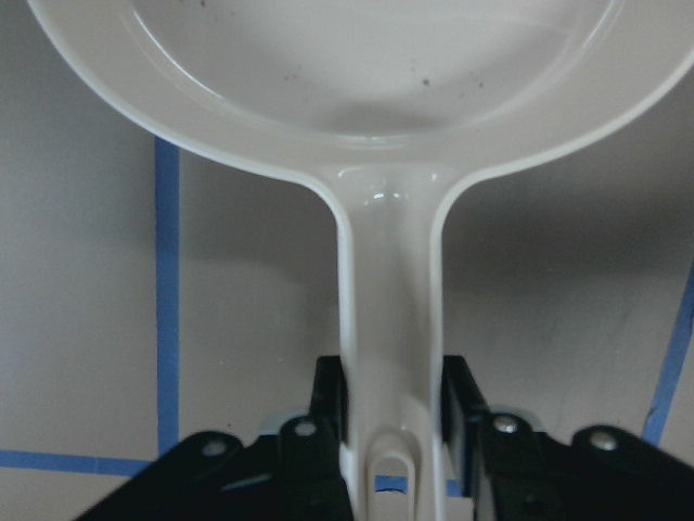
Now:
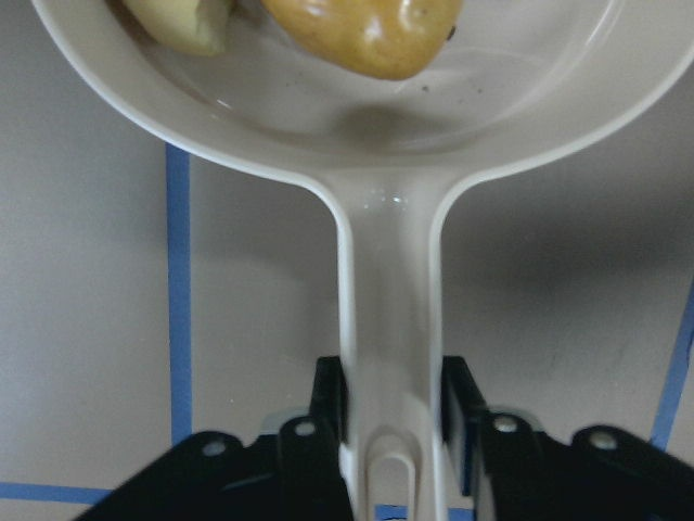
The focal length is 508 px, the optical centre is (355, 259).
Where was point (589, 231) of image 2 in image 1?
[594, 191]
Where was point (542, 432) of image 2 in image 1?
on the gripper
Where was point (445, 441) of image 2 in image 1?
on the gripper
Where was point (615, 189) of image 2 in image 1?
[621, 147]
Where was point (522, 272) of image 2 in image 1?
[524, 233]
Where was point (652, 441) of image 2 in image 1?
[652, 412]
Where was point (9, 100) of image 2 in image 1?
out of view
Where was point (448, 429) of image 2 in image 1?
on the gripper
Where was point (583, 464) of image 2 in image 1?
on the gripper
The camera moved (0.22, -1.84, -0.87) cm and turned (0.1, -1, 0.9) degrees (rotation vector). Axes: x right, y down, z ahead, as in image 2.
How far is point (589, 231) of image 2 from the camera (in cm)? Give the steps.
Match in image 1: (594, 191)
Lens distortion: small
Corrected for the turn = (594, 191) rotated by (-0.1, 1, -0.9) degrees = (604, 187)
Parallax in y = 187 - 231 = -44 px
Pixels from centre = 187 - 259 = -72 px
Depth = (focal length * move down - pixels from centre * move ahead) / parallax = (508 * (-1.84) - (-72) * (-0.87)) / (-44) = (-934.72 - 62.64) / (-44) = -997.36 / (-44) = 22.7 cm
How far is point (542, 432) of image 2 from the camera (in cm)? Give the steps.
Match in image 1: it moves with the camera, so can't triangulate
Estimated depth ≈ 11.4 cm
